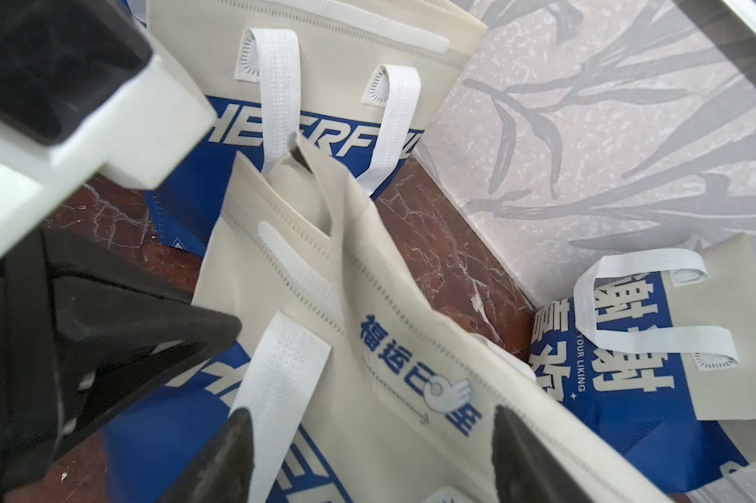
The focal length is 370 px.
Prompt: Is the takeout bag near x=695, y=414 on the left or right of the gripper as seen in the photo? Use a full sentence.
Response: Relative to the end effector, the takeout bag near x=695, y=414 falls on the right.

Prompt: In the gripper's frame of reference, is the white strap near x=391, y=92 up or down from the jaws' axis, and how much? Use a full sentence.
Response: In the eye-in-hand camera, the up/down gap between the gripper's aim and the white strap near x=391, y=92 is 4.9 cm up.

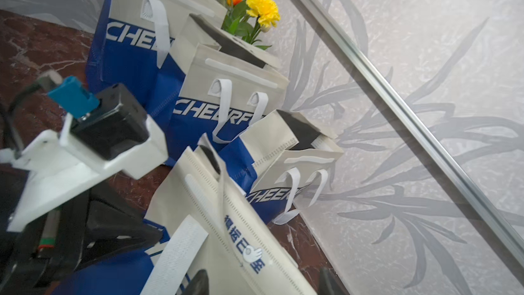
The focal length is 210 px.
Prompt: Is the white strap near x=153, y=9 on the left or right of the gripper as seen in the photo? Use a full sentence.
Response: Relative to the end effector, the white strap near x=153, y=9 falls on the left.

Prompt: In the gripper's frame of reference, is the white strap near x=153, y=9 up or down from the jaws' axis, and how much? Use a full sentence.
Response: In the eye-in-hand camera, the up/down gap between the gripper's aim and the white strap near x=153, y=9 is 13.1 cm up.

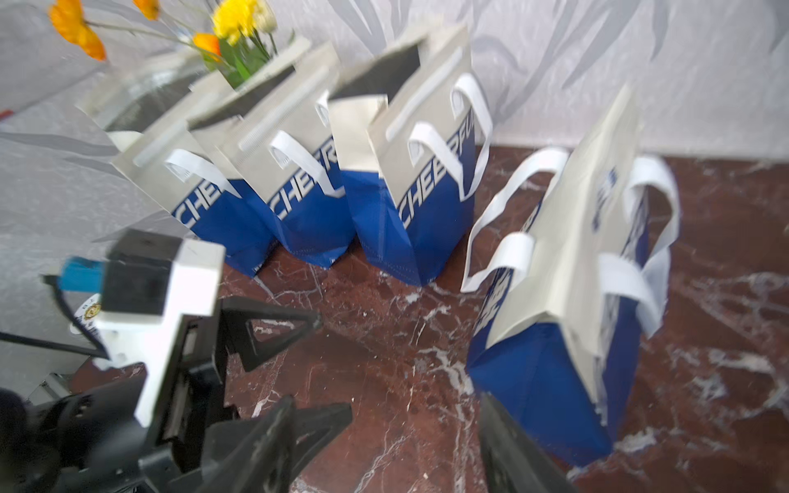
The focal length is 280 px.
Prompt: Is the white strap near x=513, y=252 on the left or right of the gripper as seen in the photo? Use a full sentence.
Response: Relative to the end effector, the white strap near x=513, y=252 falls on the right.

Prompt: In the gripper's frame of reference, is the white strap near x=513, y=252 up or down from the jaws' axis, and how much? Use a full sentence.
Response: In the eye-in-hand camera, the up/down gap between the gripper's aim and the white strap near x=513, y=252 is 0.3 cm up.

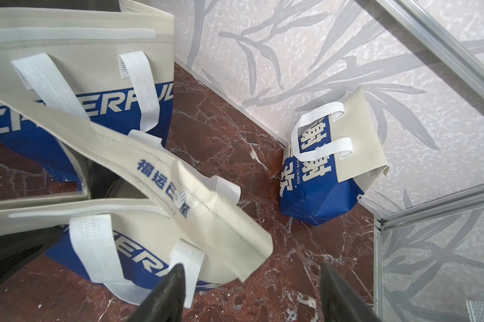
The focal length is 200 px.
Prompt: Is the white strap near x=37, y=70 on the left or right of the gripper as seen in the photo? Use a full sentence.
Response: Relative to the end effector, the white strap near x=37, y=70 falls on the left.

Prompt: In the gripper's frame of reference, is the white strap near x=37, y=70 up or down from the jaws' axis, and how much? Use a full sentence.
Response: In the eye-in-hand camera, the up/down gap between the gripper's aim and the white strap near x=37, y=70 is 7.3 cm up.

